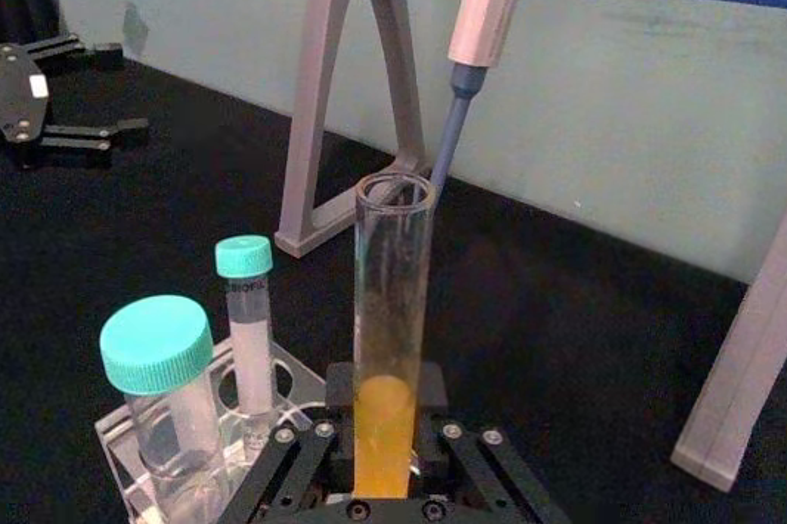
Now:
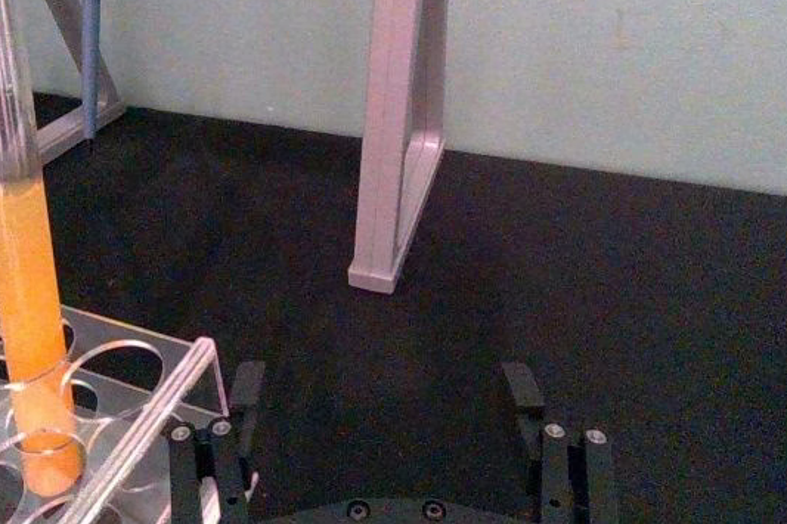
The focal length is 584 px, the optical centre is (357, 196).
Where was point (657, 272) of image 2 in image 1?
out of view
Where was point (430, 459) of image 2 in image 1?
out of view
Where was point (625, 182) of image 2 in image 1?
out of view
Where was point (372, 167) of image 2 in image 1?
[741, 350]
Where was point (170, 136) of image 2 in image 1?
[470, 213]
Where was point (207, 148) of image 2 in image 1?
[508, 236]
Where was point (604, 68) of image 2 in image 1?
out of view
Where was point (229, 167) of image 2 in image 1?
[531, 265]
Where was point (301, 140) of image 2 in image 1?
[610, 249]
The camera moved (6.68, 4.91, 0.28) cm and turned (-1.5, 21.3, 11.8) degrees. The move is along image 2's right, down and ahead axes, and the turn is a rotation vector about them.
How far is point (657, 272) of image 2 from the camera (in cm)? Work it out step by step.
Same point in image 1: out of view, so can't triangulate
Estimated depth ≈ 33.2 cm
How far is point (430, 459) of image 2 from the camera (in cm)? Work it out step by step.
Same point in image 1: out of view, so can't triangulate
Estimated depth ≈ 23.6 cm
